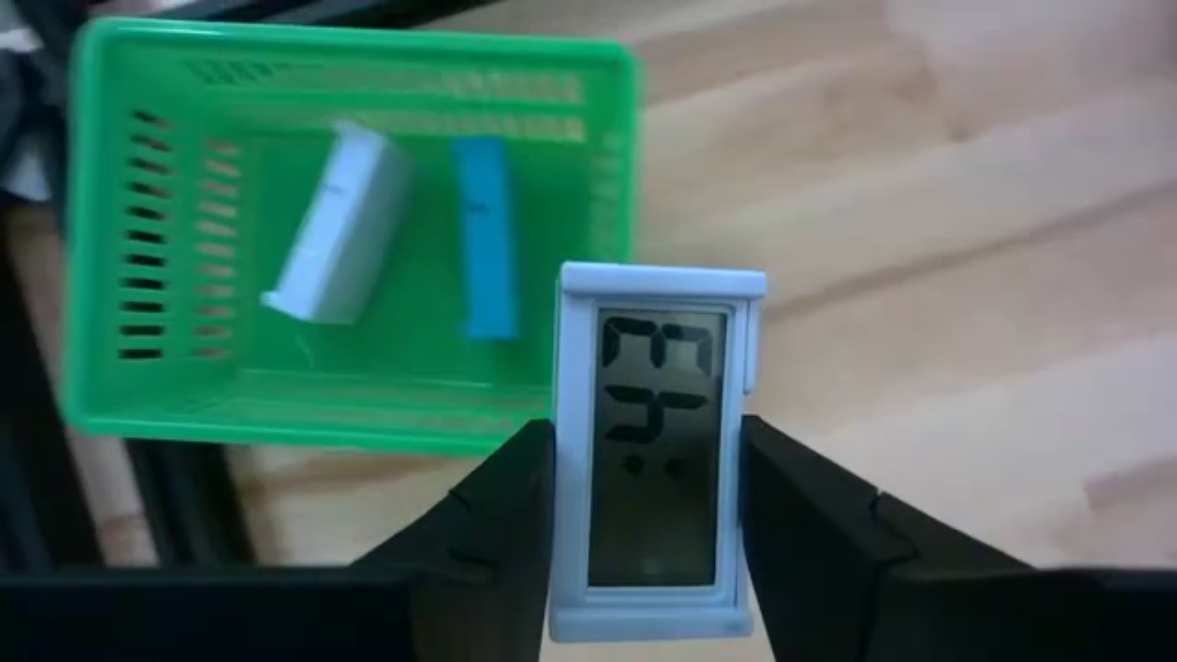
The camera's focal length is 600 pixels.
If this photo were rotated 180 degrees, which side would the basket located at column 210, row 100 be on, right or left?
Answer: right
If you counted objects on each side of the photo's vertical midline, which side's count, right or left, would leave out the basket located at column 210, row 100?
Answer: right
